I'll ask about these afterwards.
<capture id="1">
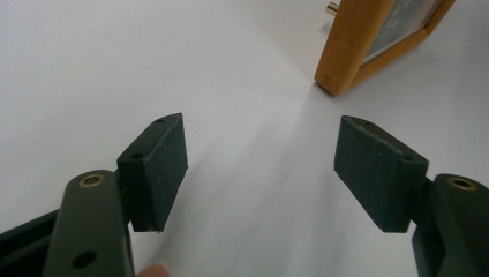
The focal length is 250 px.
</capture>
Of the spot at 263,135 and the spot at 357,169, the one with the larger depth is the spot at 263,135.
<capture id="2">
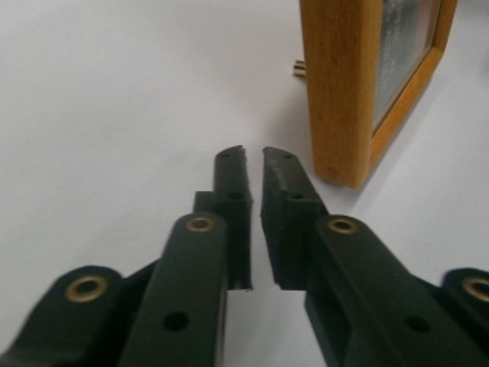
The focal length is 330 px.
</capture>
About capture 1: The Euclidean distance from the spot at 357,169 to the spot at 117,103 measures 12.4 centimeters.
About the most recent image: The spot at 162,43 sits 18.7 centimeters from the camera.
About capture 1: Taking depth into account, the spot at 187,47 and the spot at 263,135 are 8.0 centimeters apart.
